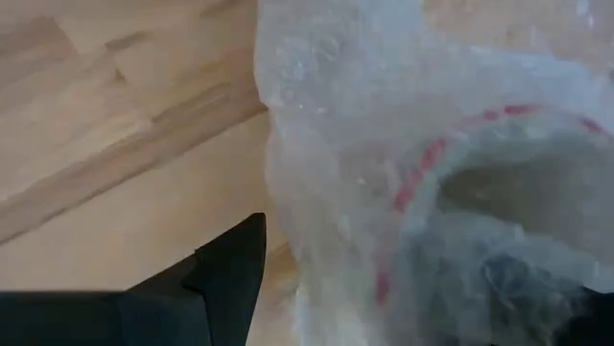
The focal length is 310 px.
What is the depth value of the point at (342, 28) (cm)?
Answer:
16.8
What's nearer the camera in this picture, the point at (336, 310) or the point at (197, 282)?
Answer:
point at (197, 282)
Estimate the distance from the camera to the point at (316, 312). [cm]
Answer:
17.3
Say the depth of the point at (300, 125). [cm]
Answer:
16.8
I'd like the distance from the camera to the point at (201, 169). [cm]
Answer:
15.9
